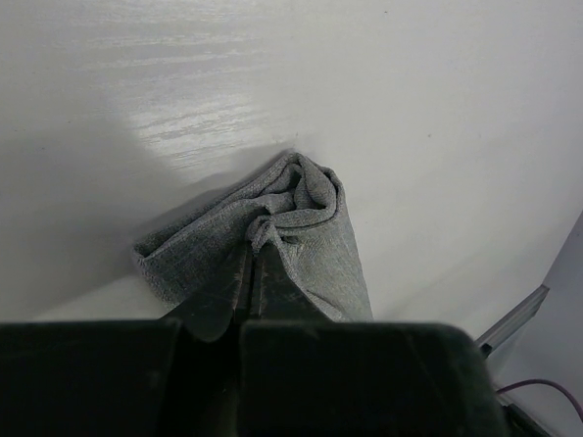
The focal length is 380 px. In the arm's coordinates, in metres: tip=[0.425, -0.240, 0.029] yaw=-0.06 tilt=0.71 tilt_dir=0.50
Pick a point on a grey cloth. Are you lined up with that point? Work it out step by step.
Grey cloth: at (292, 209)
Spot straight below the gripper: (239, 233)
Error right in the image ≈ 0.019 m
Error up in the image ≈ 0.011 m
Image right, in the arm's axes = (cos(yaw), sin(yaw)) = (cos(-0.06), sin(-0.06)) = (0.998, -0.060)
Image up, in the arm's axes = (-sin(yaw), cos(yaw)) = (0.060, 0.998)
Move = error right × image right + error up × image up = 0.019 × (0.998, -0.060) + 0.011 × (0.060, 0.998) = (0.020, 0.010) m
New position = tip + move = (0.425, -0.240) + (0.020, 0.010) = (0.445, -0.230) m
Length of the move = √(0.020² + 0.010²) = 0.022 m
Lined up (within 0.02 m)? 0.022 ≥ 0.02, so no
